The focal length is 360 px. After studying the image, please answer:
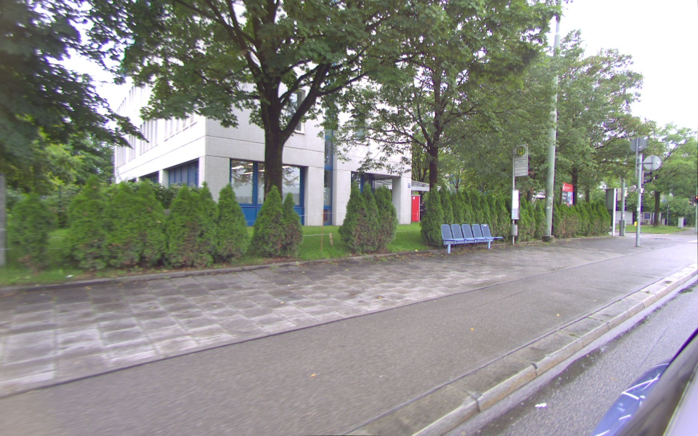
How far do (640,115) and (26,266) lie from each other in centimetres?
2204

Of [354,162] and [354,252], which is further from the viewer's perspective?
[354,162]

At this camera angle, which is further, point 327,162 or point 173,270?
point 327,162

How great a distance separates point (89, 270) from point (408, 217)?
18.7 meters

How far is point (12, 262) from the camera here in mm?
5427

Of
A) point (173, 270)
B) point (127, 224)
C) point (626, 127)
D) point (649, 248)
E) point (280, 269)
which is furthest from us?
point (626, 127)

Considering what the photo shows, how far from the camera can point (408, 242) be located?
1020 centimetres

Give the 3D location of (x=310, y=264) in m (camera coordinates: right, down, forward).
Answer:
(-0.70, 1.01, 7.42)

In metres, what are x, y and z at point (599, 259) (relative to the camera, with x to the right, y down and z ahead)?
(7.26, 1.25, 10.27)

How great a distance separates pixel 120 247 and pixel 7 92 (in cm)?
308

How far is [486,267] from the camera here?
8192 millimetres

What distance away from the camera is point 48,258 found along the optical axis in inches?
206

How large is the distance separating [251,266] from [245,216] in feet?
3.11

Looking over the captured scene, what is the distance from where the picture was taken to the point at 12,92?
19.0 feet

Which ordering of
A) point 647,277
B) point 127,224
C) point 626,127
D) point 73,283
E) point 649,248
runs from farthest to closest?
point 626,127
point 649,248
point 647,277
point 127,224
point 73,283

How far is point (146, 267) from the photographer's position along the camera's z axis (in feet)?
19.6

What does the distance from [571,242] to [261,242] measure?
1321 cm

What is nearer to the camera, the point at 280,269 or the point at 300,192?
the point at 280,269

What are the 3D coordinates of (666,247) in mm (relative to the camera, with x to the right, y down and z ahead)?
(13003, 1318, 14541)

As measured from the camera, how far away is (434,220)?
10163 mm

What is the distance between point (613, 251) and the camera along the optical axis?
1254 cm

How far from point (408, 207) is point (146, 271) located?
1815 cm

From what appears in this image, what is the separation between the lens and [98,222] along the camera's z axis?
5362mm
